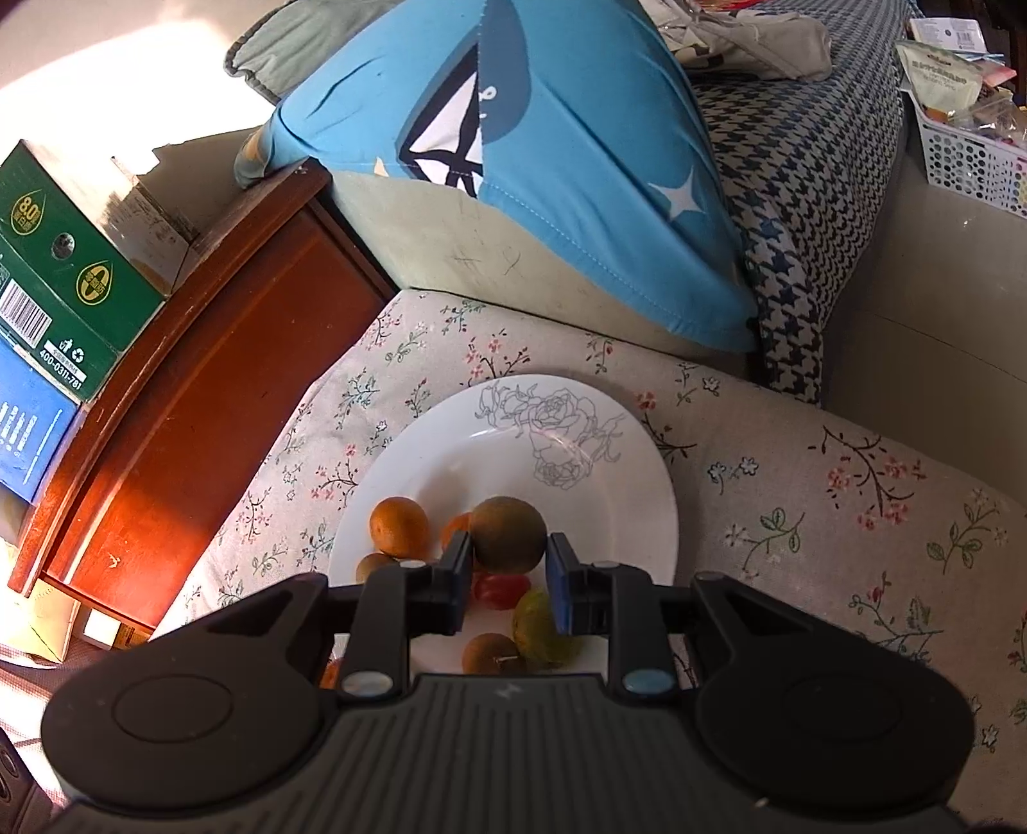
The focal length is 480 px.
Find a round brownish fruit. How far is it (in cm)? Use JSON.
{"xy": [508, 528], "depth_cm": 13.5}
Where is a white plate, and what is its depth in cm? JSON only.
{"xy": [547, 441], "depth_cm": 25.2}
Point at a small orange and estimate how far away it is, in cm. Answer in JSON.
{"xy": [401, 531], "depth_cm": 24.2}
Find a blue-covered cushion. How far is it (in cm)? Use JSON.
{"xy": [561, 114], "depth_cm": 15.2}
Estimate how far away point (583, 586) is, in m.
0.096
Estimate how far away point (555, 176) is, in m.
0.183
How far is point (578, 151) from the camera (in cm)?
16.5
